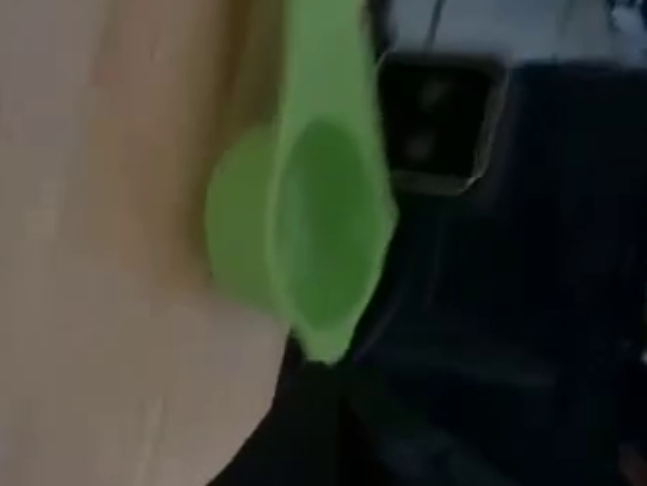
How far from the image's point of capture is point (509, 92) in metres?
0.20

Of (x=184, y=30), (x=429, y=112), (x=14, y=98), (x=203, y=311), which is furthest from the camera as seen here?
(x=429, y=112)

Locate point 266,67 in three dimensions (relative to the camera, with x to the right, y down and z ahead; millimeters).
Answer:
(-16, -47, 174)

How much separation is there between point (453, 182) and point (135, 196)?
98 millimetres

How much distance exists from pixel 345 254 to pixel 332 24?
64mm

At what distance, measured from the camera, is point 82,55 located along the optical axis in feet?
0.43

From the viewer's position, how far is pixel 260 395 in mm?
211

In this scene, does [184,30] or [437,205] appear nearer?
[184,30]

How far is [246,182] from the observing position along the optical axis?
15.9 cm

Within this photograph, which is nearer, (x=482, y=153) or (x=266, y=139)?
(x=266, y=139)

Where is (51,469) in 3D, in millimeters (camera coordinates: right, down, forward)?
(-64, 53, 140)

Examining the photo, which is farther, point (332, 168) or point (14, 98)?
point (332, 168)

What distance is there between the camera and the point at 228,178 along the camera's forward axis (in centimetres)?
16.4

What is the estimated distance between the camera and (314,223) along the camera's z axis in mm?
190

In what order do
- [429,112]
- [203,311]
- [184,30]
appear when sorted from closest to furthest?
[184,30] < [203,311] < [429,112]

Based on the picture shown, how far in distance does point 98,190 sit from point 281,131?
46 millimetres

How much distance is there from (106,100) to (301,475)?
0.339 ft

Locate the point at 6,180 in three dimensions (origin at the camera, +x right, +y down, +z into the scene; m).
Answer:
(-0.062, -0.012, 0.120)

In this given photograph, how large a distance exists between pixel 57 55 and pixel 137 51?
0.071 feet

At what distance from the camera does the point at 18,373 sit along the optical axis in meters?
0.13

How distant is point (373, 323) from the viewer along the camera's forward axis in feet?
0.71

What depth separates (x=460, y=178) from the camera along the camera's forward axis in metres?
0.20

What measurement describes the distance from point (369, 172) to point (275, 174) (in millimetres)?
42
